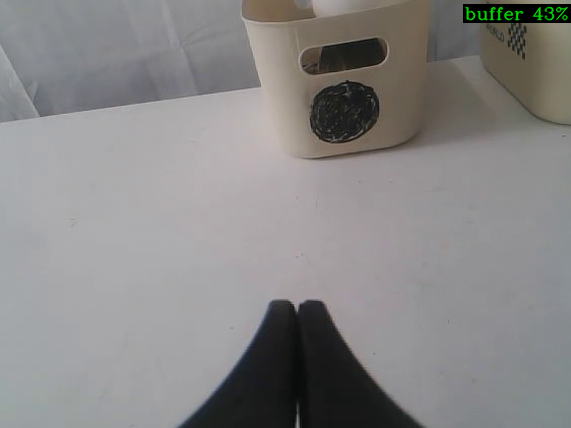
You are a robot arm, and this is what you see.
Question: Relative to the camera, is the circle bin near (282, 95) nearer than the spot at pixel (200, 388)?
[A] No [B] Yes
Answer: [A] No

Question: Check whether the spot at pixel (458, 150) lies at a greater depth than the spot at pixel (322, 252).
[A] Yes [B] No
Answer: [A] Yes

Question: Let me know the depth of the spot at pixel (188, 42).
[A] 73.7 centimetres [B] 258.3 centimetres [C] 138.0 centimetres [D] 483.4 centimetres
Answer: [A] 73.7 centimetres

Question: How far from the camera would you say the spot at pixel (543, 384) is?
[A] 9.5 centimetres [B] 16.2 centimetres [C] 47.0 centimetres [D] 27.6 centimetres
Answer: [D] 27.6 centimetres

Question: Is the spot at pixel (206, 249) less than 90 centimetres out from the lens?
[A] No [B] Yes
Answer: [B] Yes

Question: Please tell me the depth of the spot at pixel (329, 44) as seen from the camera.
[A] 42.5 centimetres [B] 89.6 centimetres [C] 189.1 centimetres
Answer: [A] 42.5 centimetres

